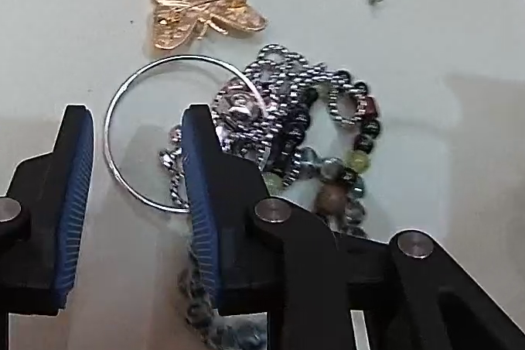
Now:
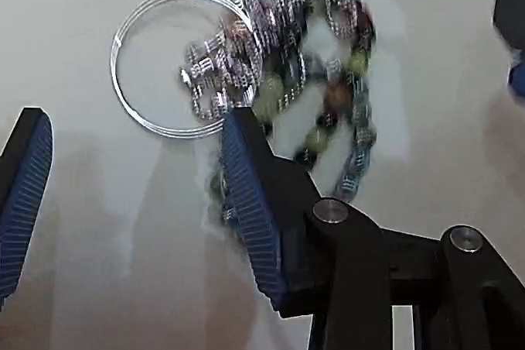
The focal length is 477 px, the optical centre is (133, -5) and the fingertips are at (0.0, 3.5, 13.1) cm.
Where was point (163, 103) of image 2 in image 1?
[145, 177]
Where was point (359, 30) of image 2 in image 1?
[364, 125]
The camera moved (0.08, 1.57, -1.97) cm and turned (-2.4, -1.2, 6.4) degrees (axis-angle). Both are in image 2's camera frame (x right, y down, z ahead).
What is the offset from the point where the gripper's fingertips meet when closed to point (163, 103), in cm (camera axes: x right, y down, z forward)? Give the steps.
Match in image 1: (145, 177)
Lens distortion: too large to triangulate
Estimated depth ~ 15.5 cm
Right of the camera = (x - centre x) * depth / focal length = (163 - 133) * 15.5 / 477 = 1.0 cm
Down from the camera = (y - centre y) * depth / focal length = (103 - (-5)) * 15.5 / 477 = 3.5 cm
From the fingertips = (right, down, depth) - fingertips = (1.0, 3.5, 15.5) - (0.0, 3.5, 13.1) = (1.0, 0.0, 2.4) cm
Between the fingers? no
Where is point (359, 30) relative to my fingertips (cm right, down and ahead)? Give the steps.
Match in image 1: (364, 125)
Lens distortion: too large to triangulate
Estimated depth ~ 16.5 cm
Right of the camera ~ 8.5 cm
Down from the camera ~ 1.3 cm
From the fingertips = (right, down, depth) - fingertips = (8.5, 1.3, 16.5) - (0.0, 3.5, 13.1) = (8.5, -2.2, 3.4) cm
Between the fingers? no
